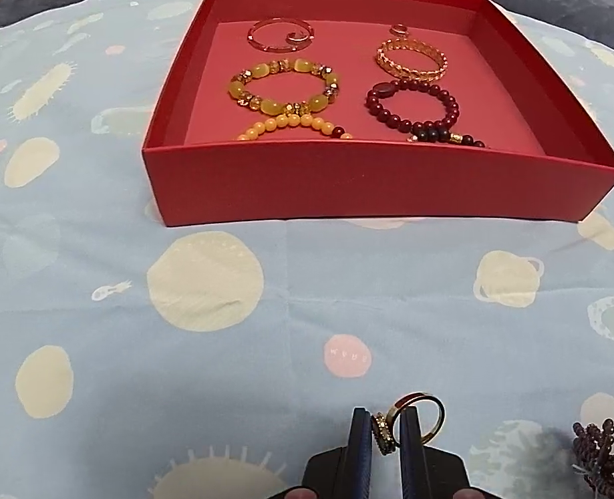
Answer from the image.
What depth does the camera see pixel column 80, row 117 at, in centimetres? I'd estimate 24.6 cm.
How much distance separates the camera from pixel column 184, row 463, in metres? Maybe 0.134 m.
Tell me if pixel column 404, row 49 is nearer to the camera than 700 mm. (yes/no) Yes.
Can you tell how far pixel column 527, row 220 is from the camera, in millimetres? Somewhere near 209 mm.
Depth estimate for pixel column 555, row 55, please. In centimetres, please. 36.2 cm or so.
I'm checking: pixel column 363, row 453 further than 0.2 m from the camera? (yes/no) No.
